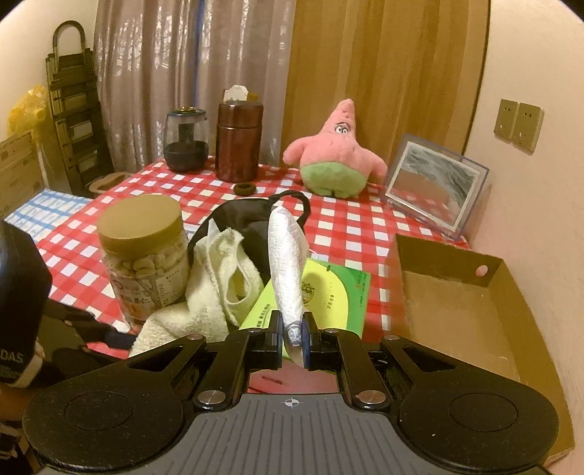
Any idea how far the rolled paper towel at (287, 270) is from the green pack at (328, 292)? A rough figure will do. 4 inches
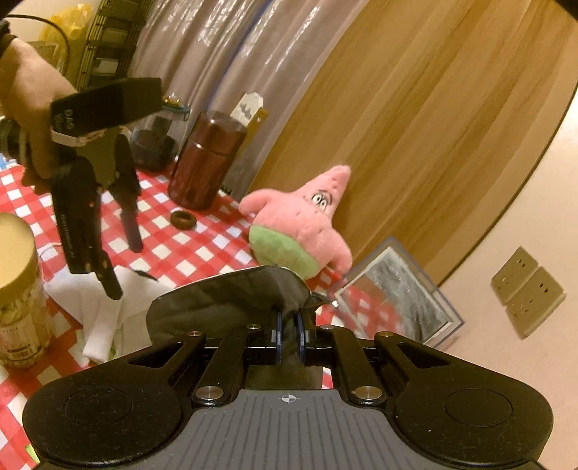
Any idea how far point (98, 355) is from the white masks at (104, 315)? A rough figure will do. 2 inches
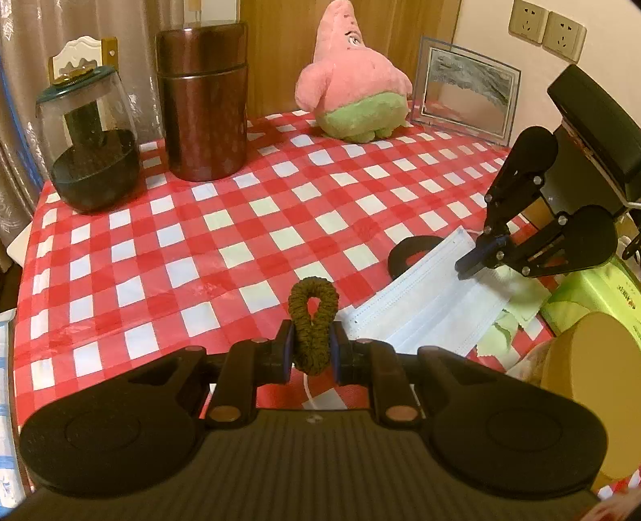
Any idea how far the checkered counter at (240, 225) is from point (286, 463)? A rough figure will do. 11 inches
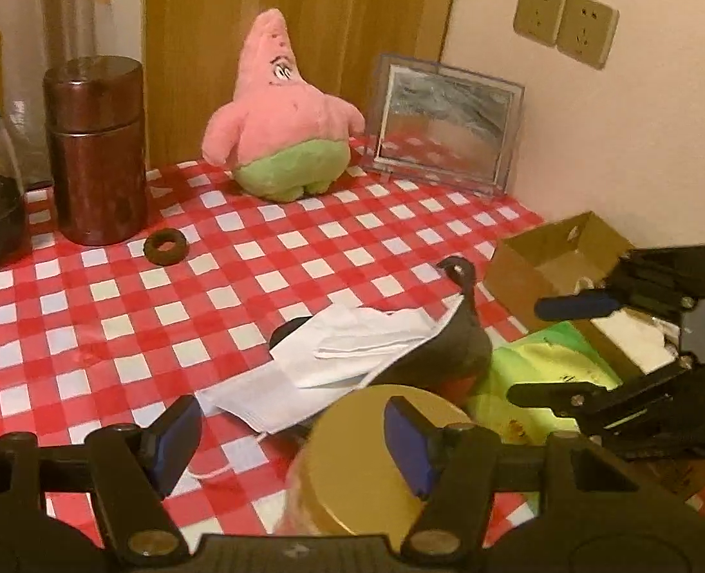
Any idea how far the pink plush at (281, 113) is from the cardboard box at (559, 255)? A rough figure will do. 16 inches
